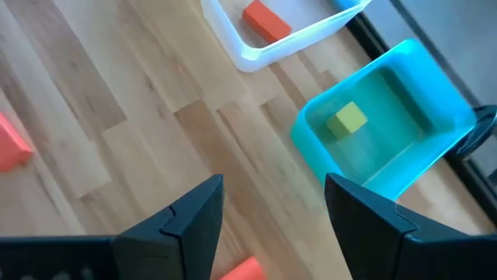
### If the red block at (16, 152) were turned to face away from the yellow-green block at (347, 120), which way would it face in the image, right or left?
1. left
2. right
1

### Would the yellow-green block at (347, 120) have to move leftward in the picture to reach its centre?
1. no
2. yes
2

